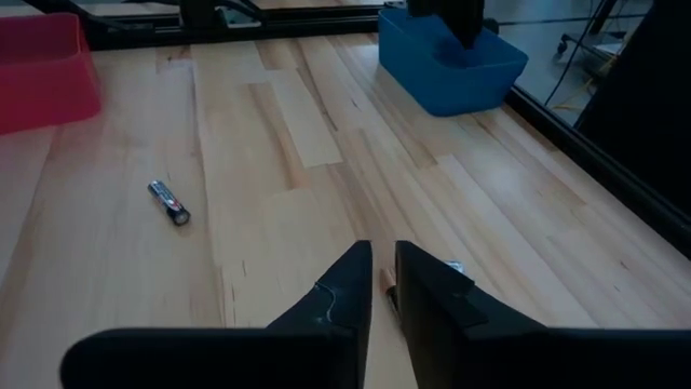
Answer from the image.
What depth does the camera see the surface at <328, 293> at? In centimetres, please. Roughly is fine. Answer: 7 centimetres.
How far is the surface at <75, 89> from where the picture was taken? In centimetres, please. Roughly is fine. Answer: About 35 centimetres from the camera.
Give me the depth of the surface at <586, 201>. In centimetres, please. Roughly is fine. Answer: Estimated at 34 centimetres.
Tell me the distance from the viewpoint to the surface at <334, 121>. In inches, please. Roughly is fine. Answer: Maybe 16 inches.
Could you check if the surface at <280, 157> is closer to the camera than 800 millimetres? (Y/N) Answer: Y
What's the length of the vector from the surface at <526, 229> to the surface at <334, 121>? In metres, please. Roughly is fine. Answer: I get 0.23 metres.
